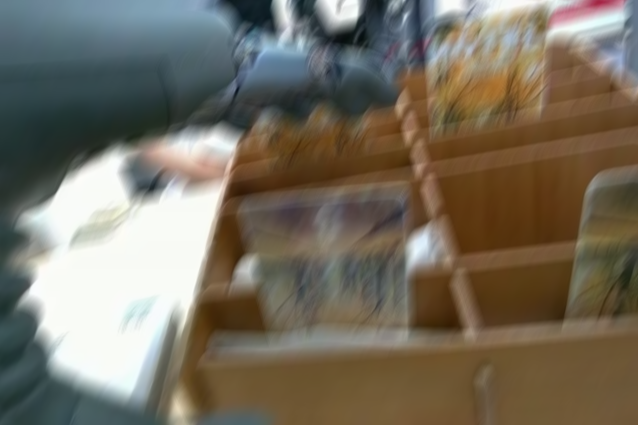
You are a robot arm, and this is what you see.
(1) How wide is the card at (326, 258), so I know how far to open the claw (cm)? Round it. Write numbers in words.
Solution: Five centimetres
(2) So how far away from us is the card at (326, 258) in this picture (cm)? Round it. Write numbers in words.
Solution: Twelve centimetres
